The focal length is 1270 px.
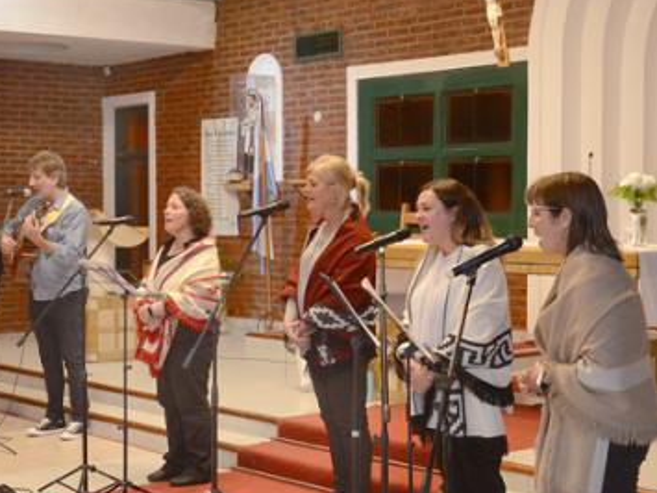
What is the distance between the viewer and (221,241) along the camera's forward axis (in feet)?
41.8

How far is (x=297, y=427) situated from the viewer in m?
7.27

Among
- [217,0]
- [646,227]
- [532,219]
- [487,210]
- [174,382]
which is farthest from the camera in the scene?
[217,0]

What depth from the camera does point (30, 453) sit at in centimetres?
747

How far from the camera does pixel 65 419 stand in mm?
8383

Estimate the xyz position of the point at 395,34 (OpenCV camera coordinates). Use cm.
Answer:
(57, -182, 1096)

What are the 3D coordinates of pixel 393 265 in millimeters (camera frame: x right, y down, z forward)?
(448, 135, 8886)

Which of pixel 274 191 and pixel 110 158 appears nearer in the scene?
pixel 274 191

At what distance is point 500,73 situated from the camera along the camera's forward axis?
10.2 m

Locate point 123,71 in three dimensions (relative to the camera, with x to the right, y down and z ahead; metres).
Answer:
(-2.27, -1.94, 13.89)

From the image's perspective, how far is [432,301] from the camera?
4548 millimetres

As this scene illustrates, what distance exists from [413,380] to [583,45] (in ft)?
19.8

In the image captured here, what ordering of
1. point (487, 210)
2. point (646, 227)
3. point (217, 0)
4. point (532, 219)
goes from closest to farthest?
point (532, 219) < point (646, 227) < point (487, 210) < point (217, 0)

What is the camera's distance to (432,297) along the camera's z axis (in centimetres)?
455

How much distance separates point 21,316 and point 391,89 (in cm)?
499

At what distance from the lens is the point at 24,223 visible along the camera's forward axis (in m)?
7.04

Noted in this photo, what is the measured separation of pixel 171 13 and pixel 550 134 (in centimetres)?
437

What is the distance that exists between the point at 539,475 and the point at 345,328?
1308mm

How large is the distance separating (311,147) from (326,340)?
6.56 metres

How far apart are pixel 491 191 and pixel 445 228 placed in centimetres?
598

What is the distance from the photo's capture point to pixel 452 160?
1075cm

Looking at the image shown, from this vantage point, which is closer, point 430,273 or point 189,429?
point 430,273

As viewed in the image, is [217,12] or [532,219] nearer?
[532,219]
